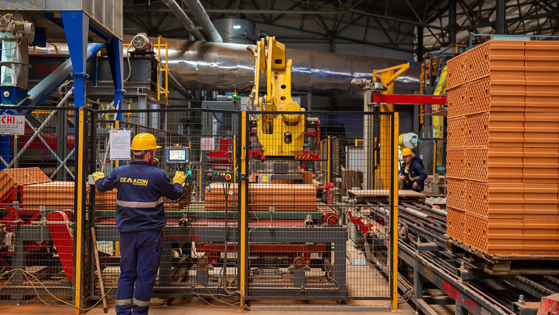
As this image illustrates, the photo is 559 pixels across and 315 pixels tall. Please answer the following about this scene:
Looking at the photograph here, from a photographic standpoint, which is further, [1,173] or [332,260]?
[332,260]

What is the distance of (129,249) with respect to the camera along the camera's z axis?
3.82 metres

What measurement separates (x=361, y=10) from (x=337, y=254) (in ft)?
58.6

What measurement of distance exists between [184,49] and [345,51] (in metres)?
10.8

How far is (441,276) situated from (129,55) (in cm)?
813

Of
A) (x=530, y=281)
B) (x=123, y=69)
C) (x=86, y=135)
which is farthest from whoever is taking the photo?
(x=123, y=69)

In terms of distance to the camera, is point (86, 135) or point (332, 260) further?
point (332, 260)

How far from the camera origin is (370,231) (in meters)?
5.34

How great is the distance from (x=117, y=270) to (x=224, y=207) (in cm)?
207

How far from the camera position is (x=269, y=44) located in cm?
648

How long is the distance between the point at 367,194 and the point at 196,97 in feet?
48.1

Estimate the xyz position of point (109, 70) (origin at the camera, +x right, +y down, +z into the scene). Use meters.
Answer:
(-3.79, -1.93, 8.66)

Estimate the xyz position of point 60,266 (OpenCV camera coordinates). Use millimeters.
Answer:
(-2662, 1329, 4727)

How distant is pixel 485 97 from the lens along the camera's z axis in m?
3.44

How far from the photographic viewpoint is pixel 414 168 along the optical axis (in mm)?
7902

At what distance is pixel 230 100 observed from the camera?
12.9 m

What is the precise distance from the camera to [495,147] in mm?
3328

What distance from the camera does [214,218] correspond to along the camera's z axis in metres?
4.73

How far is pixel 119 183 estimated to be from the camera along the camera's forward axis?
12.7 feet

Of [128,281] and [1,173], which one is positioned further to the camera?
[1,173]

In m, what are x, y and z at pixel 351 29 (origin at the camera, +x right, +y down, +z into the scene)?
(3.92, -6.95, 21.05)

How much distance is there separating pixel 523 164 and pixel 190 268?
3.93 metres

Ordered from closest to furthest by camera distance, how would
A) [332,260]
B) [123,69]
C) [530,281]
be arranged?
1. [530,281]
2. [332,260]
3. [123,69]
